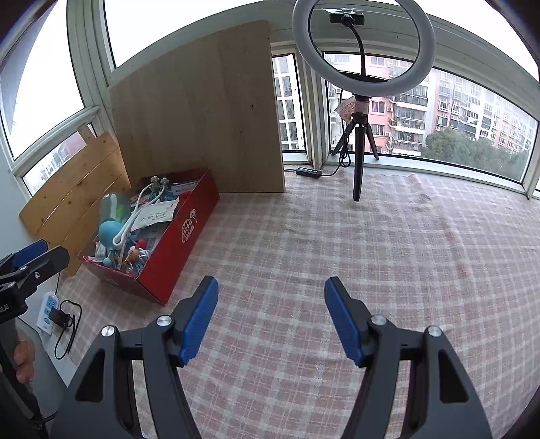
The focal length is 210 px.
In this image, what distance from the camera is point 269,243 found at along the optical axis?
38.1 centimetres

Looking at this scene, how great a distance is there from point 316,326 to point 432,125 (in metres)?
0.584

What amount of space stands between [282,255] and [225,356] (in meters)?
0.192

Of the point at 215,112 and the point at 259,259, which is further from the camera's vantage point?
the point at 215,112

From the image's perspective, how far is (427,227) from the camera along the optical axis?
335mm

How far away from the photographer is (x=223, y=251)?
1.261 feet

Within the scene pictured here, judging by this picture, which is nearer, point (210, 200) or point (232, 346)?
point (232, 346)

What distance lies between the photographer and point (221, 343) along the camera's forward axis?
0.257 m

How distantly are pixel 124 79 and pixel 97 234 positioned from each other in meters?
0.466

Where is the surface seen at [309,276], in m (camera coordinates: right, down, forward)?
(0.061, 0.082, 0.317)

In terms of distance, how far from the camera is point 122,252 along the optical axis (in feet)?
0.972

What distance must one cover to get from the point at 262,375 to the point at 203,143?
1.606 ft

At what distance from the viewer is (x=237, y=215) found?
0.452m

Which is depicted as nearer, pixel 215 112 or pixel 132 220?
pixel 132 220

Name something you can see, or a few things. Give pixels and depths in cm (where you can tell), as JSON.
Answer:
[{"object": "tripod", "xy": [363, 47]}, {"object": "red cardboard box", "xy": [176, 256], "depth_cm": 34.5}, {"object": "white power strip", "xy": [47, 309]}]

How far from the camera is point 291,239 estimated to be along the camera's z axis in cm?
37.9

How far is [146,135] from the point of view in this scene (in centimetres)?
48.7

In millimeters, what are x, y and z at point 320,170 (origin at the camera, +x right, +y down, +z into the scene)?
(133, -146, 531)
